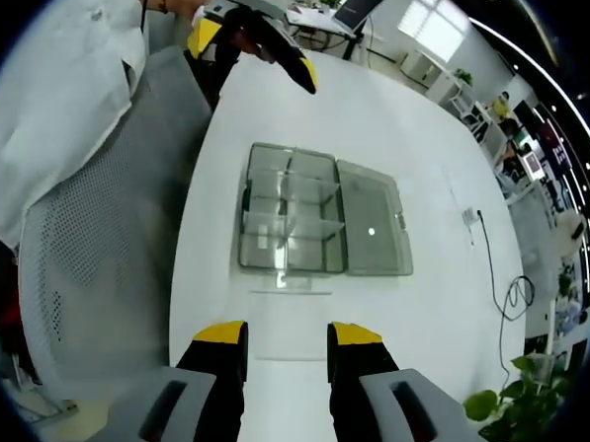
Q1. Guess how far the box at x=242, y=226 is from the lens.
Options: 9.8cm | 21.0cm | 44.8cm | 95.8cm
A1. 21.0cm

Q2. in the picture how much farther away the white table at x=367, y=117 is than point x=311, y=226
Options: 30.4cm | 20.3cm
A2. 20.3cm

Q3. Distance from camera to point x=213, y=243: does it exceed 10cm?
Options: No | Yes
A3. Yes

